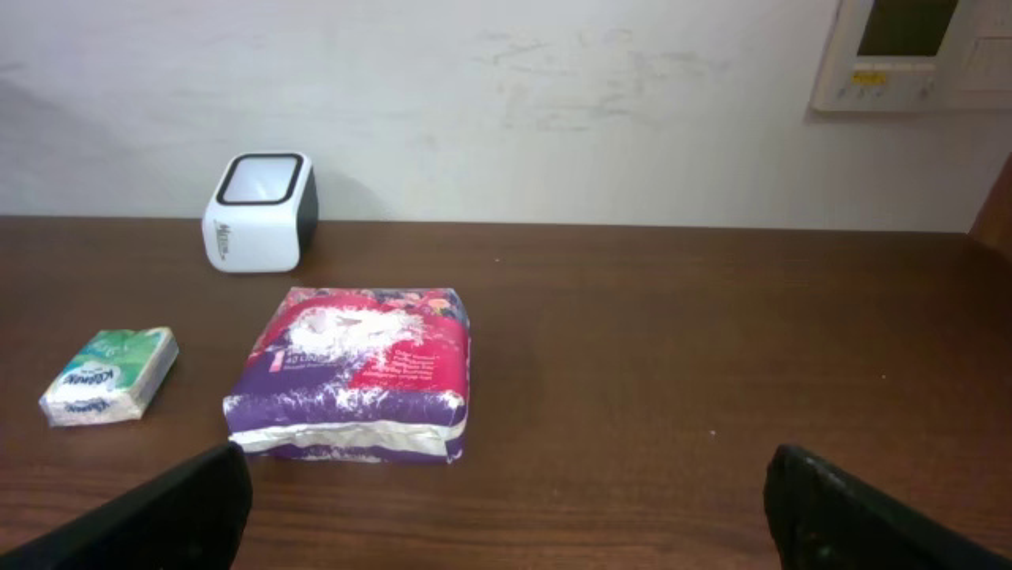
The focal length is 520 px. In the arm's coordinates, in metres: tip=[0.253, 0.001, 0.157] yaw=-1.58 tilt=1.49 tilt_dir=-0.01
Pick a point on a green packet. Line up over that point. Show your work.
Green packet: at (103, 388)
Where the gripper would land: below the picture
Error right in the picture ~ -0.254 m
Error up in the picture ~ 0.180 m
Picture right, in the arm's axes = (cos(yaw), sin(yaw)) = (cos(-1.58), sin(-1.58)) = (-0.009, -1.000)
Picture up, in the arm's axes = (-sin(yaw), cos(yaw)) = (1.000, -0.009)
Move = error right * picture right + error up * picture up = -0.254 * (-0.009, -1.000) + 0.180 * (1.000, -0.009) = (0.182, 0.252) m
Goal = tip + move = (0.253, 0.001) + (0.182, 0.252) = (0.435, 0.253) m
Length of the move = sqrt(0.182**2 + 0.252**2) = 0.311 m
Already lined up (within 0.02 m)? 0.311 >= 0.02, so no
